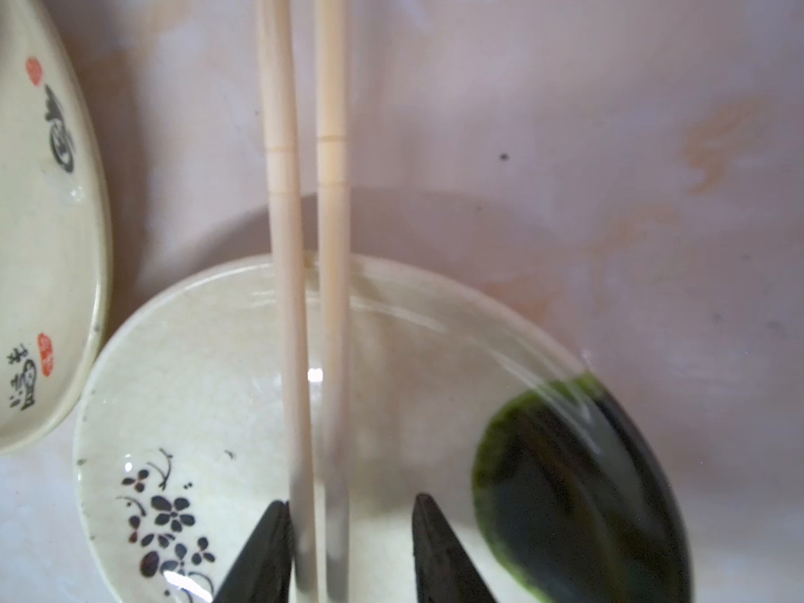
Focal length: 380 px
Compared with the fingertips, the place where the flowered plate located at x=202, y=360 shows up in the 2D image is higher.
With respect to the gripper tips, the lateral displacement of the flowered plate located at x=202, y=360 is 4 centimeters left.
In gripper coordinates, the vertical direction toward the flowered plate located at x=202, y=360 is up.
